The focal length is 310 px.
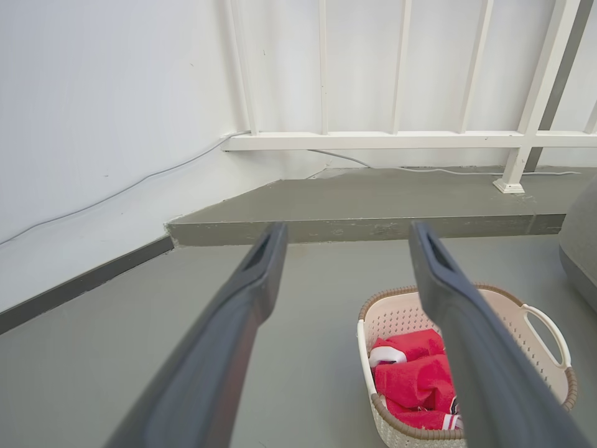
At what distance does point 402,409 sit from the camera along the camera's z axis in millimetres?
420

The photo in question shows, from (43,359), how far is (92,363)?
105 mm

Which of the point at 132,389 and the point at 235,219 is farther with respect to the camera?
the point at 235,219

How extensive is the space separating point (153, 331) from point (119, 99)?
1.594 ft

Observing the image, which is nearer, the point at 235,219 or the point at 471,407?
the point at 471,407

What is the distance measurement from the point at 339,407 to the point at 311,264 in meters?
0.352

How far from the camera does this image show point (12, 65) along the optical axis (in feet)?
1.768

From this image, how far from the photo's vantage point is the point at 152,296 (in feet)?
2.466

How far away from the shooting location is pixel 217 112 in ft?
2.636

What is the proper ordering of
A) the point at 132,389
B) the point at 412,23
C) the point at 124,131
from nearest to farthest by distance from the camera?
the point at 132,389 → the point at 124,131 → the point at 412,23

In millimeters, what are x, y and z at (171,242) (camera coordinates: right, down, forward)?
(-345, 49, 881)

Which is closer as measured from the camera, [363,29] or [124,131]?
[124,131]

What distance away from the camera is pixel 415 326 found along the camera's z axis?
0.547 m

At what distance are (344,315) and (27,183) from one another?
680mm

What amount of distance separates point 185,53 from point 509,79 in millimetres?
989

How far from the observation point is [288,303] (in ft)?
2.285

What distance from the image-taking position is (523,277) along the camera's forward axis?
2.238 ft

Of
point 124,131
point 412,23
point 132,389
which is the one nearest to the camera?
point 132,389

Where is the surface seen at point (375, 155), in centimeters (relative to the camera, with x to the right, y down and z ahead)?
(27.9, -24.9, 106.2)

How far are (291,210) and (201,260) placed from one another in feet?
0.888

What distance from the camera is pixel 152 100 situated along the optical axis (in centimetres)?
69.9

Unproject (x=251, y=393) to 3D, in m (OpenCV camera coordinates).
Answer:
(-0.080, 0.294, 0.545)

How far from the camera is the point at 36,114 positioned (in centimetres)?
59.1
